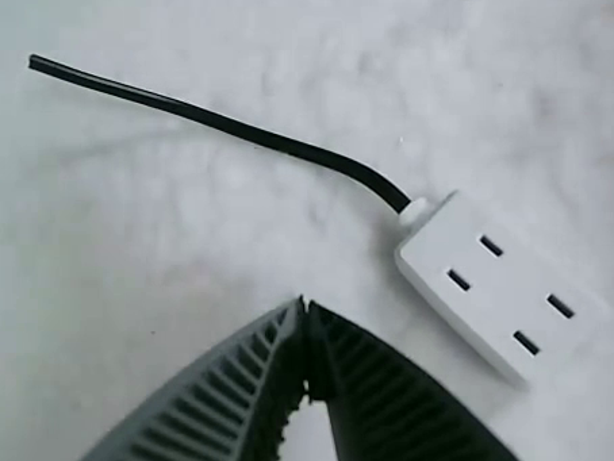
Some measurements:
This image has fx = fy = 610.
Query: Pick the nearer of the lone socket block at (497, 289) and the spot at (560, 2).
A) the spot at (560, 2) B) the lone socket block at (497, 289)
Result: B) the lone socket block at (497, 289)
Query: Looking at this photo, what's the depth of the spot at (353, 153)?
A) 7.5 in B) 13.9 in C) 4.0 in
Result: A) 7.5 in
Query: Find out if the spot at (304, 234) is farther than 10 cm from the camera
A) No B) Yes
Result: B) Yes
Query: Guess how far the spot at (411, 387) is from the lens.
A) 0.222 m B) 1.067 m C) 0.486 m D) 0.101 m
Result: D) 0.101 m
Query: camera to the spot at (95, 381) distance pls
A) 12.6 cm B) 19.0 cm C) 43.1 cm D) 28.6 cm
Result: B) 19.0 cm
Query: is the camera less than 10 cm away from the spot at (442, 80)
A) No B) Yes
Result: A) No
